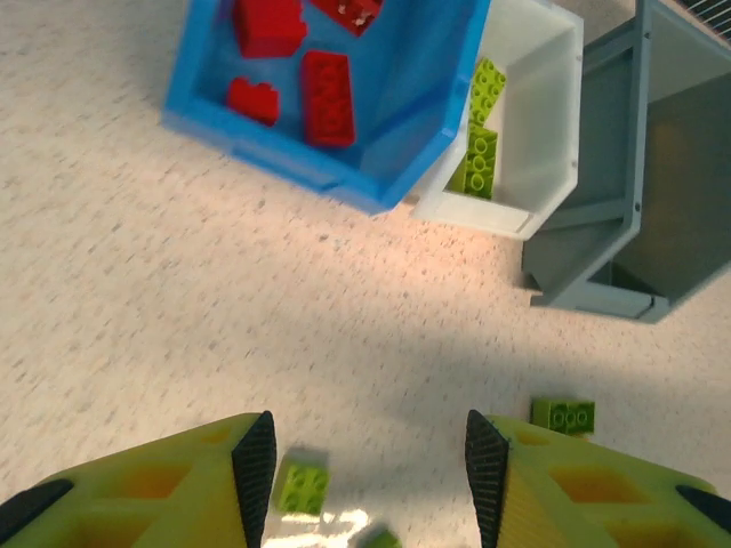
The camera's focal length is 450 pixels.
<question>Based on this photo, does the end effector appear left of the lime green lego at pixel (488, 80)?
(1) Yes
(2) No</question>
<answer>1</answer>
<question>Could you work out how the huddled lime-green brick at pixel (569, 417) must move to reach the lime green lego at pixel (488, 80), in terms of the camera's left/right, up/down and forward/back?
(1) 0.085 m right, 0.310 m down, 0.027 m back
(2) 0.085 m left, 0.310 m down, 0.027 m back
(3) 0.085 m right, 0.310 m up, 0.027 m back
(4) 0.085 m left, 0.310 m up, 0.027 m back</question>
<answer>4</answer>
